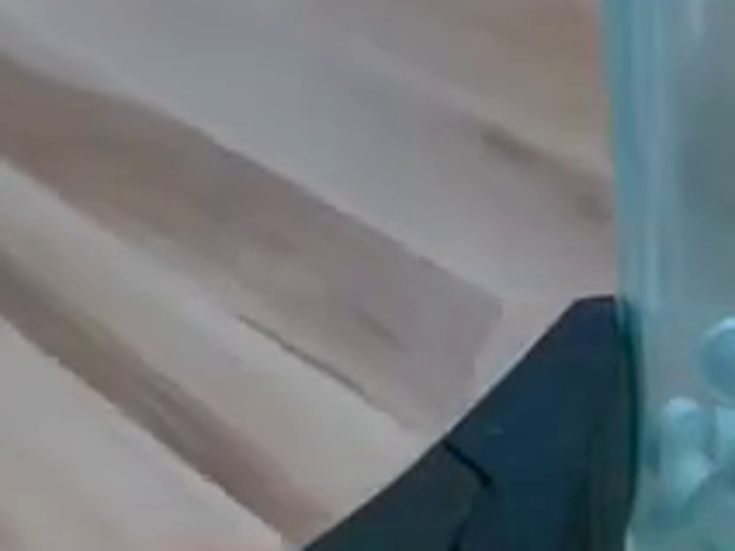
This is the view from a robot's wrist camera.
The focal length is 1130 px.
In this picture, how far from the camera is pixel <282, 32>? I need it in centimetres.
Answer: Somewhere near 38.9 cm.
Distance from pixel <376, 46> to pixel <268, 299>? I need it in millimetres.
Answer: About 86 mm, straight-line.
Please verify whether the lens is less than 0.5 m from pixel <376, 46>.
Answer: Yes.
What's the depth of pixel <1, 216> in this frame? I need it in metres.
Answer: Pixel <1, 216> sits about 0.439 m away.
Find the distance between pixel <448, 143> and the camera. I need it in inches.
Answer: Pixel <448, 143> sits about 13.4 in away.
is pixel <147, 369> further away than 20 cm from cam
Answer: Yes.
